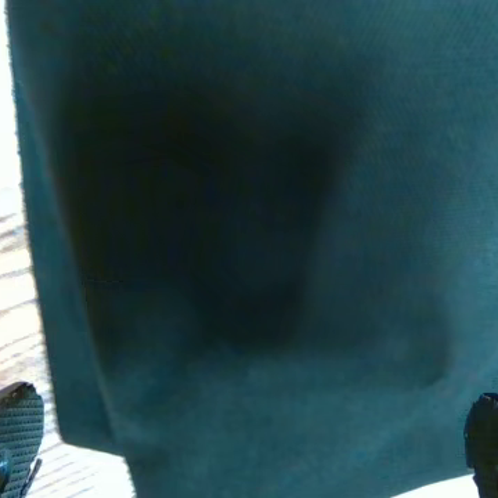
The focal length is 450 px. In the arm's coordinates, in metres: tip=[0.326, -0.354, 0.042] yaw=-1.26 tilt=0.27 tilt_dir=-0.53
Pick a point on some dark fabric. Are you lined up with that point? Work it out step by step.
Dark fabric: pixel (361, 191)
Spot straight below the gripper: (227, 328)
Error right in the image: about 0.037 m
Error up in the image: about 0.041 m
Image right, in the arm's axes = (cos(yaw), sin(yaw)) = (cos(-1.26), sin(-1.26)) = (0.306, -0.952)
Image up, in the arm's axes = (-sin(yaw), cos(yaw)) = (0.952, 0.306)
Move = error right * image right + error up * image up = 0.037 * (0.306, -0.952) + 0.041 * (0.952, 0.306) = (0.050, -0.023) m
Goal = tip + move = (0.326, -0.354) + (0.050, -0.023) = (0.376, -0.377) m
Length of the move = sqrt(0.050^2 + (-0.023)^2) = 0.055 m
Lined up (within 0.02 m)? 0.055 >= 0.02, so no
